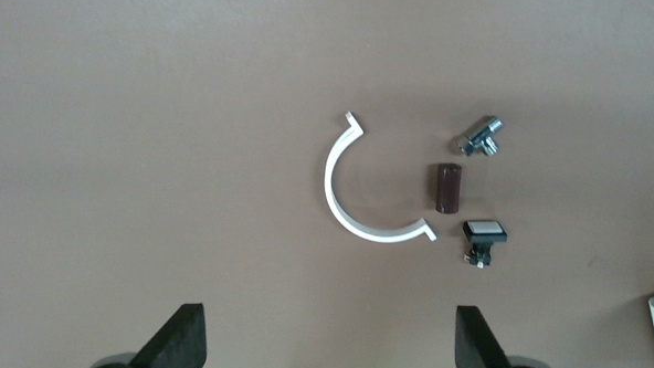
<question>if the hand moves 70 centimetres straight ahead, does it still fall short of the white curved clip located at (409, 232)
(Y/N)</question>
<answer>N</answer>
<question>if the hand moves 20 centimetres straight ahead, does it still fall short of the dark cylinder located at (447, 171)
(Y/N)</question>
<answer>Y</answer>
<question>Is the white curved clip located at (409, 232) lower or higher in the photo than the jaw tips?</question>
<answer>In the photo, the white curved clip located at (409, 232) appears higher than the jaw tips.</answer>
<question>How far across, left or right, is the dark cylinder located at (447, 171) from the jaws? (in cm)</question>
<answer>It's 12.4 centimetres right.</answer>
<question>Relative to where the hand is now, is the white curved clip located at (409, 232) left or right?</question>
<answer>It's right for the white curved clip located at (409, 232).</answer>
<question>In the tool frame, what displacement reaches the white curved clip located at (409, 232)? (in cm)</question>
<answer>In the end effector's own frame, reaching the white curved clip located at (409, 232) takes a move of 7.9 centimetres right, 5.8 centimetres down and 40.0 centimetres forward.</answer>
